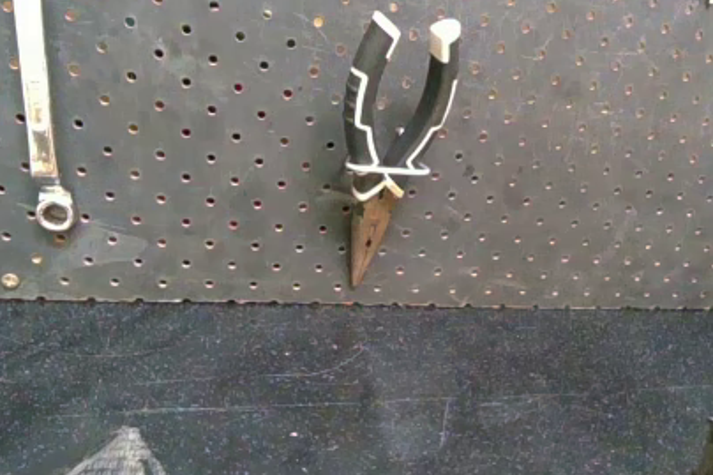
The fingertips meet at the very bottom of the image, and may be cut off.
> Measure the sideways offset of the pliers at <375, 168> from the jaws.
(a) 3 cm left
(b) 3 cm right
(a)
> How far are the fingers' ends from the wrench at <57, 203>?
(a) 28 cm
(b) 13 cm
(c) 6 cm
(d) 3 cm
(a)
> How far away is the pegboard at <699, 156> from the hand's fingertips?
(a) 37 cm
(b) 73 cm
(a)
> Quick check: fingertips to the pliers at <375, 168>, along the approach axis, how far?
(a) 22 cm
(b) 39 cm
(a)
